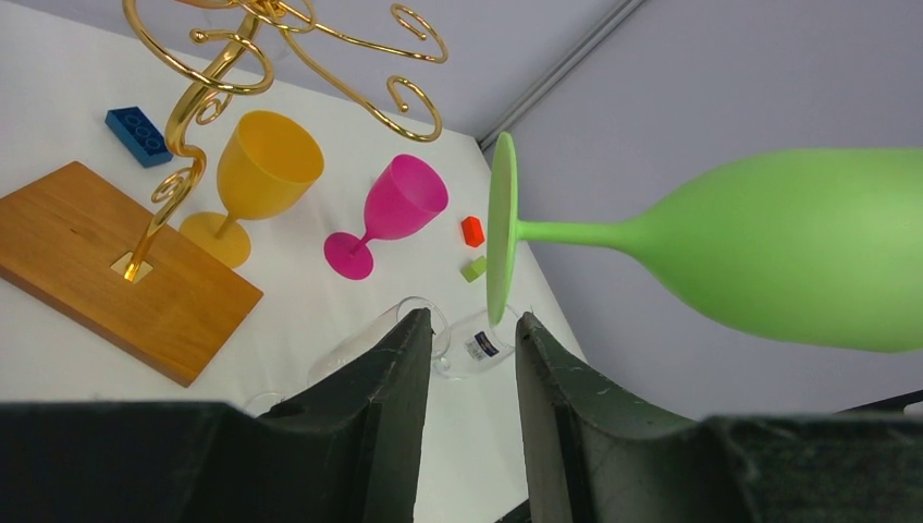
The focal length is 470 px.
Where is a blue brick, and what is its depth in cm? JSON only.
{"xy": [130, 124], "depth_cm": 49.8}
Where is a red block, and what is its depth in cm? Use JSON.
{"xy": [472, 231], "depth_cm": 84.8}
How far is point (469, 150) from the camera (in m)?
1.049
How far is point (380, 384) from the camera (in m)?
0.087
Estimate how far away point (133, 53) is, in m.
0.575
